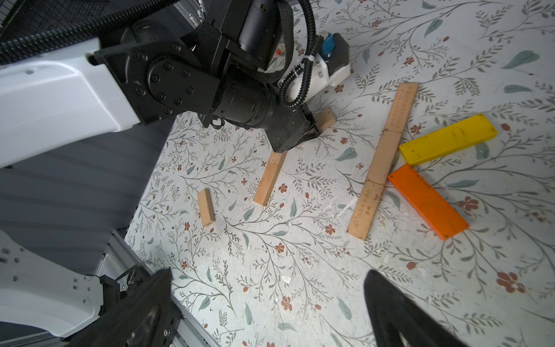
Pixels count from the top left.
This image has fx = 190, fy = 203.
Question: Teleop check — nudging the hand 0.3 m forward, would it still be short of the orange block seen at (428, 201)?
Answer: no

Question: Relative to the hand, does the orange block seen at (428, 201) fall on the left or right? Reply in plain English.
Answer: Relative to the end effector, the orange block seen at (428, 201) falls on the right.

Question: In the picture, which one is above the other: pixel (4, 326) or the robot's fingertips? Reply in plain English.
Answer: In the picture, the robot's fingertips are above pixel (4, 326).

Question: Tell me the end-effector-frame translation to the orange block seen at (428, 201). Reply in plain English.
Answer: Measured from the fingertips in the gripper's own frame, the orange block seen at (428, 201) lies 0.192 m right, 0.049 m down and 0.135 m forward.

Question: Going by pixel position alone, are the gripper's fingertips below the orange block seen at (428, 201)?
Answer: Yes.

